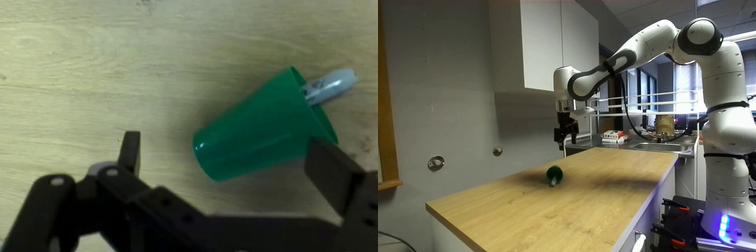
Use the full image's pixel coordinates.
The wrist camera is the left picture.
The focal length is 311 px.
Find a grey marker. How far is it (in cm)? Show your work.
Position in the image: (332, 85)
Edges: (325, 75), (335, 97)
Apparent size = √((335 − 325)² + (97 − 75)²) = 24 px
True size ≈ 2.1 cm
Depth = focal length × true size ÷ apparent size = 311 × 2.1 ÷ 24 = 27.2 cm
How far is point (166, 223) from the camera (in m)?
0.083
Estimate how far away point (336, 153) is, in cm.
13.5
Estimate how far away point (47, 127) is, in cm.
35.8
